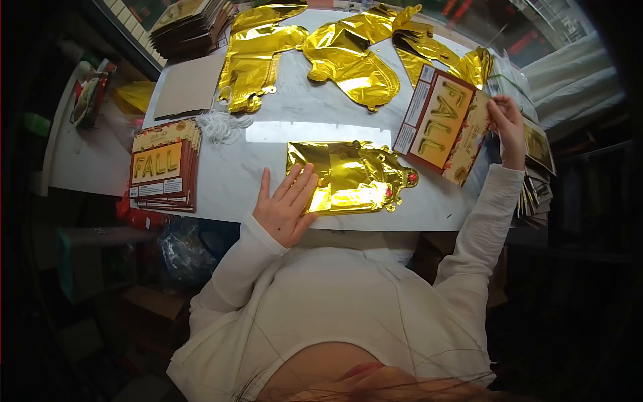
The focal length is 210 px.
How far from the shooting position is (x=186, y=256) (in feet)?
2.10

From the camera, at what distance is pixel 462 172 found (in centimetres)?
33.5

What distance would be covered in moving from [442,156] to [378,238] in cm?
28.0

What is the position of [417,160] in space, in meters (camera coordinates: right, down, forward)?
(0.185, -0.067, 0.381)

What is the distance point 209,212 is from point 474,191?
58.9 centimetres

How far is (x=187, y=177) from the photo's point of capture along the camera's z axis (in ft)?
1.15

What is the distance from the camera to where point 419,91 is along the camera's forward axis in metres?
0.33

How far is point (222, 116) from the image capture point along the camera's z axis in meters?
0.37

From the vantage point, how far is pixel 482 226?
11.70 inches

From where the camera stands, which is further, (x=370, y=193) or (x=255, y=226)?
(x=370, y=193)

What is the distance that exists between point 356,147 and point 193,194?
33.8cm

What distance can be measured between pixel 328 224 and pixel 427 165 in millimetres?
229

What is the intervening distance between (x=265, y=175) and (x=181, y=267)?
0.64 m

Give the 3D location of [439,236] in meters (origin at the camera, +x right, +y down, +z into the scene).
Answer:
(0.483, 0.181, 0.762)

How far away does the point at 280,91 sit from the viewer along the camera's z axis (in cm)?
39.1

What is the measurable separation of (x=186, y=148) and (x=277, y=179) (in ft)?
0.70

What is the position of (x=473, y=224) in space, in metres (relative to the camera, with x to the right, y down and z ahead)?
(0.288, 0.059, 0.320)

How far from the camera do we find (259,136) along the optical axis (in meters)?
2.00

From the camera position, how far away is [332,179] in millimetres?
383
